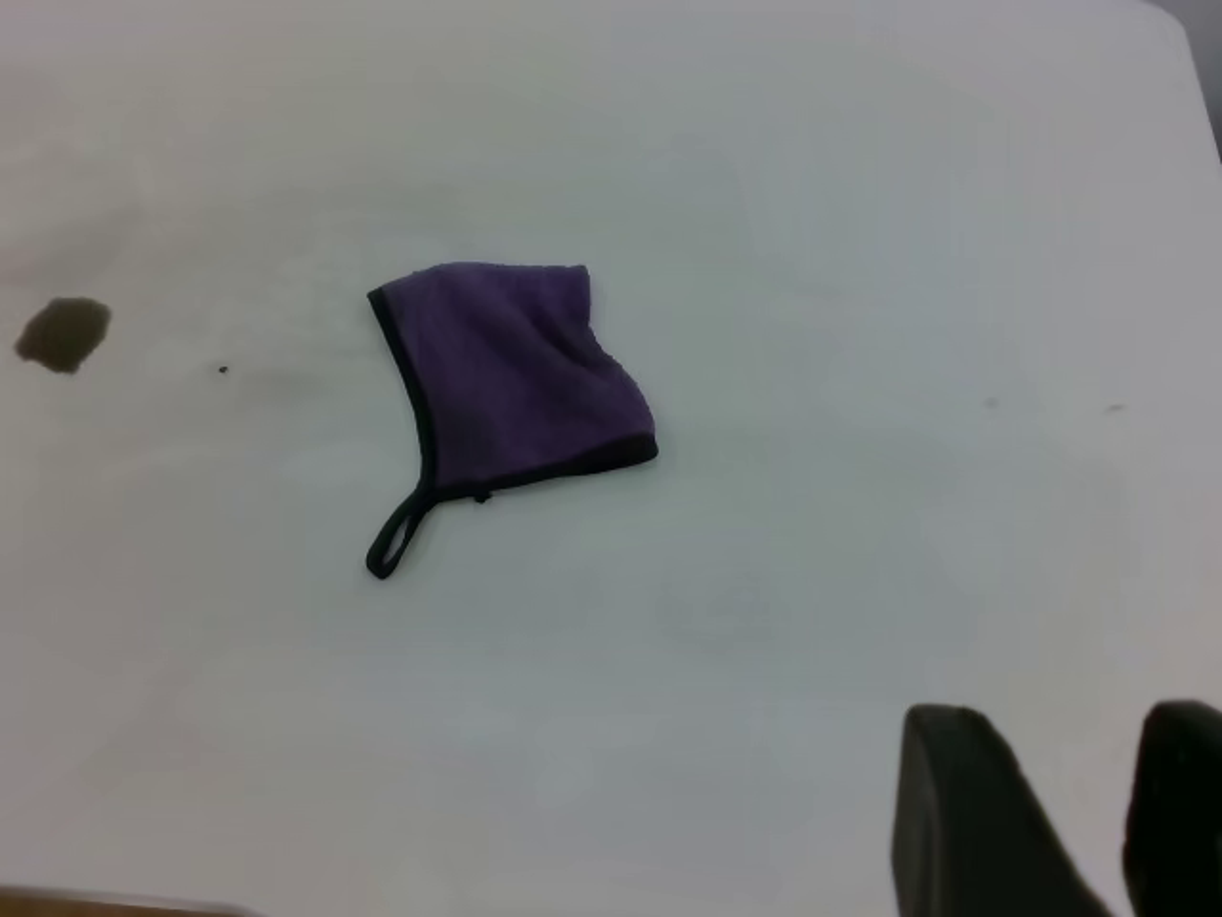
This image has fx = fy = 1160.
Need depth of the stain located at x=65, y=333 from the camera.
About 574mm
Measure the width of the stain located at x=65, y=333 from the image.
About 41mm
